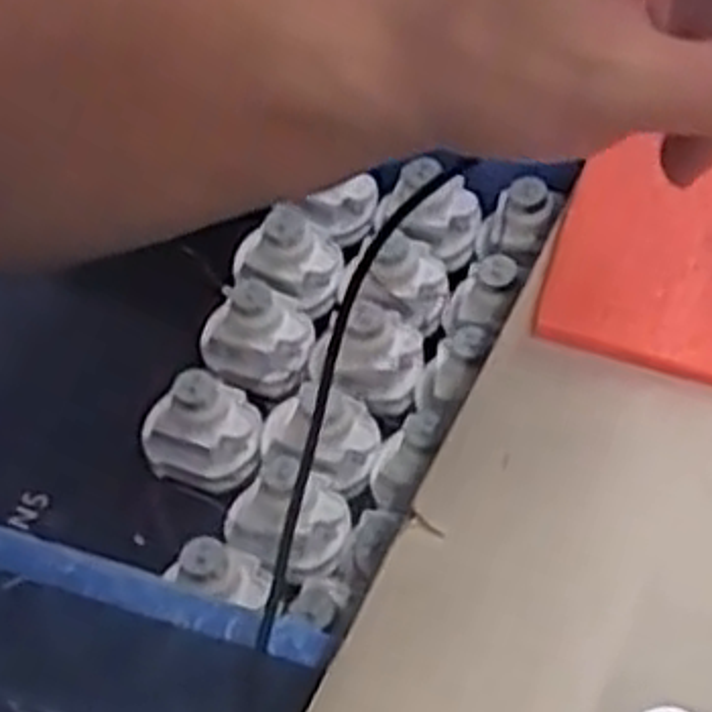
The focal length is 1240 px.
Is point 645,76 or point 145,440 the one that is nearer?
point 645,76

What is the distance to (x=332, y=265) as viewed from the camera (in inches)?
32.20

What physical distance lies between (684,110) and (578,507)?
0.13m

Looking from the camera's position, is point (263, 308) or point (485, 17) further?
point (263, 308)

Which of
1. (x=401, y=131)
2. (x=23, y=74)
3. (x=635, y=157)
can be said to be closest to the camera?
(x=401, y=131)

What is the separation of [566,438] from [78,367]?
476 millimetres

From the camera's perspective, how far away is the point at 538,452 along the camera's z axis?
39.6cm

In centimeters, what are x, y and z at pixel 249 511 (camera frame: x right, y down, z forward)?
(-5.9, 8.7, 69.8)

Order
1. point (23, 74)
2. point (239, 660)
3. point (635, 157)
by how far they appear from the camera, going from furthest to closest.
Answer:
point (239, 660) → point (635, 157) → point (23, 74)

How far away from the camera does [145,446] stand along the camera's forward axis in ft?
2.51

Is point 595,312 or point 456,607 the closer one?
point 456,607

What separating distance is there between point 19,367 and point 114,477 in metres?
0.10

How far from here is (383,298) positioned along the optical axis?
0.78m

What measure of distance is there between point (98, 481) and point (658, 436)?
465mm

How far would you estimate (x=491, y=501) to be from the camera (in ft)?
1.27

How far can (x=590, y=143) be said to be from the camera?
0.33m

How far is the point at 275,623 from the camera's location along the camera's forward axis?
55.8 centimetres

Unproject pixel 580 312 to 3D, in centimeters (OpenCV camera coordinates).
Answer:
(7.6, -1.5, 42.0)

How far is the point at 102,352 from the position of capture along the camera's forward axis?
80.9cm

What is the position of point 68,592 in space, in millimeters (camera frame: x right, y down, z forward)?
(-133, 110, 584)

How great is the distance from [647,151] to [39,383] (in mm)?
479

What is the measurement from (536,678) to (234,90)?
0.615 ft

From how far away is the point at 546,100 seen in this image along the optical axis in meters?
0.32
